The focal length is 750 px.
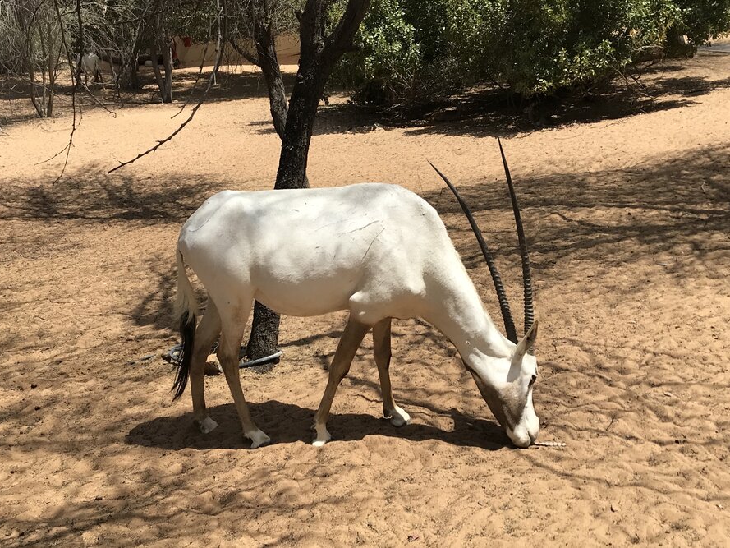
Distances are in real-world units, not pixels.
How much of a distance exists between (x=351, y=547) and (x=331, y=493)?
453 millimetres

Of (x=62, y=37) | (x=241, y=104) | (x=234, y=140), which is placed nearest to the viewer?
(x=62, y=37)

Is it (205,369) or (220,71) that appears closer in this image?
(205,369)

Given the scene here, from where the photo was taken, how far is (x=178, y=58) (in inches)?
1130

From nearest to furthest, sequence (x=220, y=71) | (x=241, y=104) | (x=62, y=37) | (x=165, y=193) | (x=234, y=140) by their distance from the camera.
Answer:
(x=62, y=37)
(x=165, y=193)
(x=234, y=140)
(x=241, y=104)
(x=220, y=71)

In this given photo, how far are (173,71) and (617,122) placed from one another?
19664 millimetres

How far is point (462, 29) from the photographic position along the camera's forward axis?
13523mm

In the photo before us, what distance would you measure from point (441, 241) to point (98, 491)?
2222 millimetres

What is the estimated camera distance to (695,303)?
5.65 m

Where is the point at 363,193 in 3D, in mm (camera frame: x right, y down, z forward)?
(-9, -438, 4066)

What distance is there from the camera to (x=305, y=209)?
4064 mm

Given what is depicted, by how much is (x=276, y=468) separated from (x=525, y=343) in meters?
1.48

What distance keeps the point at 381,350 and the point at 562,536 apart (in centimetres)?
157

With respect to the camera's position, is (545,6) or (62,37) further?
(545,6)

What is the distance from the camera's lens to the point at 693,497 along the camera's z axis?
3468 millimetres

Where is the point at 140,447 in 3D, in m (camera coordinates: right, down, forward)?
(-1.33, 1.02, 4.40)

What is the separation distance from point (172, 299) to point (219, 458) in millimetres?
3024

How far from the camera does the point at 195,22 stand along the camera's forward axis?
18.2m

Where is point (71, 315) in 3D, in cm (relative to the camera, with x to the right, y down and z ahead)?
(-262, 37, 664)

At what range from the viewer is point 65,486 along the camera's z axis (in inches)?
156

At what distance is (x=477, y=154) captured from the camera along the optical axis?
474 inches

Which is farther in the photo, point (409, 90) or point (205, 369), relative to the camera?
point (409, 90)

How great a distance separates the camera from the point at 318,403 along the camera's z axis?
191 inches
